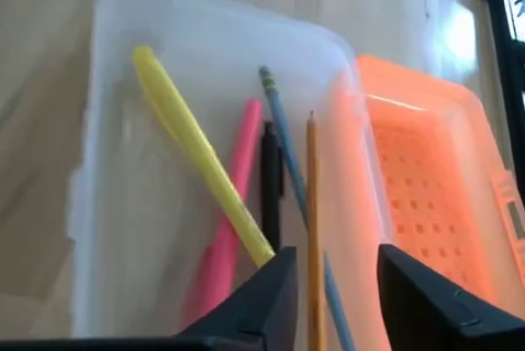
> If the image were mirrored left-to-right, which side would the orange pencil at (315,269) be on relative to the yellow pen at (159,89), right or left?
Left.
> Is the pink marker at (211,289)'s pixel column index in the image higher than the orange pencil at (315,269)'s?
No.
